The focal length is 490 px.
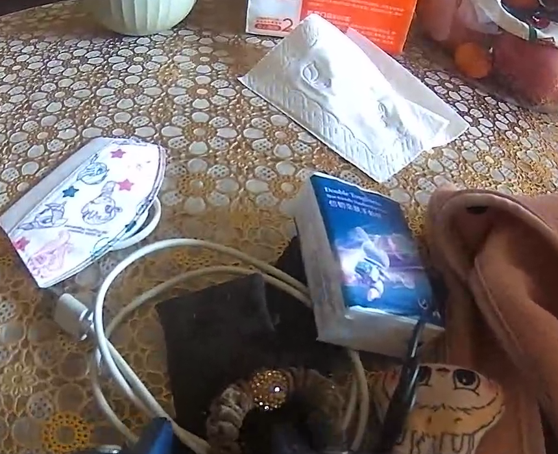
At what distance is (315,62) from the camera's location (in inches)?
11.97

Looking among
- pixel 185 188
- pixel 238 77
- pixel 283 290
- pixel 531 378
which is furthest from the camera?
pixel 238 77

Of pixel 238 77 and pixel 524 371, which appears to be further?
pixel 238 77

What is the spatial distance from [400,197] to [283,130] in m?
0.077

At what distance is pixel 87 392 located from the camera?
6.51 inches

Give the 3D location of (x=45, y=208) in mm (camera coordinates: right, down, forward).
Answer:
(-111, -12, 215)

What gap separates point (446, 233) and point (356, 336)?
0.218 ft

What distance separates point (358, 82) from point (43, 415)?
0.257m

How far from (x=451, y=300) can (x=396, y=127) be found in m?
0.132

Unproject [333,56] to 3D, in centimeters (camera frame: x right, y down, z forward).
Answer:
(3.7, -11.3, 30.5)

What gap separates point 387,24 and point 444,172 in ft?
0.448

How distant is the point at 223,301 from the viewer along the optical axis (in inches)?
6.62

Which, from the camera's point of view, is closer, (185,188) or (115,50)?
(185,188)

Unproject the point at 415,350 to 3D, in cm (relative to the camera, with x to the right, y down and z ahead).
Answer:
(4.5, 3.8, 14.9)

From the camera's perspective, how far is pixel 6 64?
0.311 m

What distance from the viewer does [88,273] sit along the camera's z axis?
20.1 cm

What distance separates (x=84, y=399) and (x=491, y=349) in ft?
0.529

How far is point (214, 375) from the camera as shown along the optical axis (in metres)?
0.159

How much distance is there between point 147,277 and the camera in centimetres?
20.4

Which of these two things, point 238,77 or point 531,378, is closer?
point 531,378

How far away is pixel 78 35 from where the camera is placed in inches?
13.53

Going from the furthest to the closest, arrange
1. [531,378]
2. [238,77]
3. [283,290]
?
[238,77] → [283,290] → [531,378]

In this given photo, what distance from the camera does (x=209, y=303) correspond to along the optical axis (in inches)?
6.64
